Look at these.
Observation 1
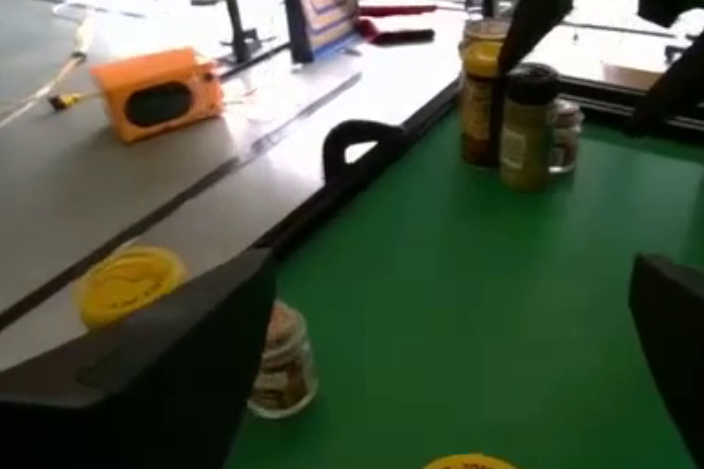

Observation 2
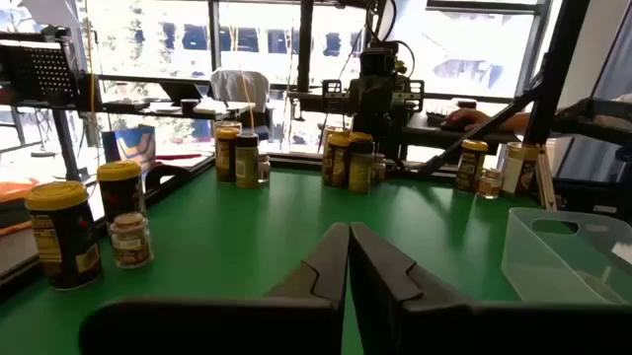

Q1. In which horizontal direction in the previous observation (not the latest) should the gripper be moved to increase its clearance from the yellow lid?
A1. right

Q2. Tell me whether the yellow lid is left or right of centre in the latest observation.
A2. left

